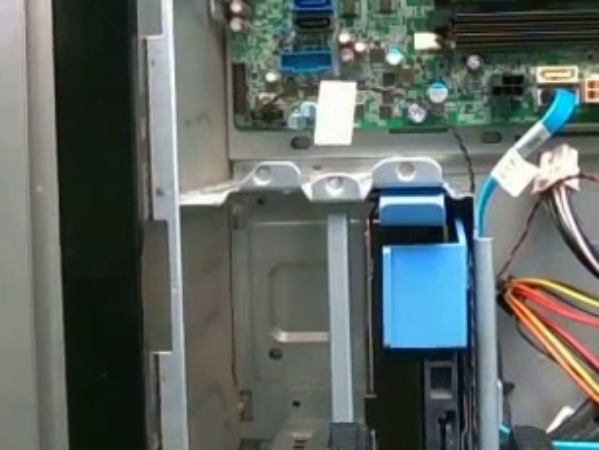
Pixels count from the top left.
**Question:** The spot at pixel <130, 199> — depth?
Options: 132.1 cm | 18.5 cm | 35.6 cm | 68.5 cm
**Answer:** 18.5 cm

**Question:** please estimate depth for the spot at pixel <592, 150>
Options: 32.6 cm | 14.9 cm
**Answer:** 32.6 cm

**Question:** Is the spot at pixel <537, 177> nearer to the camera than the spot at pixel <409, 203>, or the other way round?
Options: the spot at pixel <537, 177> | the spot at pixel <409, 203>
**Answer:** the spot at pixel <409, 203>

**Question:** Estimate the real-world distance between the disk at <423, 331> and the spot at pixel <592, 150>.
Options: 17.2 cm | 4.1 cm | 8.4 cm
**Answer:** 17.2 cm

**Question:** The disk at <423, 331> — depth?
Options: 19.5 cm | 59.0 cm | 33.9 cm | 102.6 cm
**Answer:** 19.5 cm

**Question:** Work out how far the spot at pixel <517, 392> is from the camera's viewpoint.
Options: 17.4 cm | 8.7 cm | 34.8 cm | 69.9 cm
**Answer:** 34.8 cm

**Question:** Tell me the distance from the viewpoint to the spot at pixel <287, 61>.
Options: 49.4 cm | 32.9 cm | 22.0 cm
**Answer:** 32.9 cm

